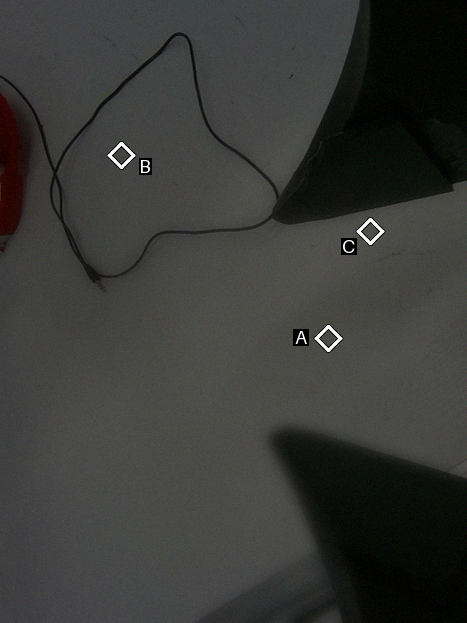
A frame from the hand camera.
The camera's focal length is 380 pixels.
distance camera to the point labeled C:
28.0 cm
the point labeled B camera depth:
35.9 cm
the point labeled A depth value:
29.5 cm
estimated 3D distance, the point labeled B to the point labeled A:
25.6 cm
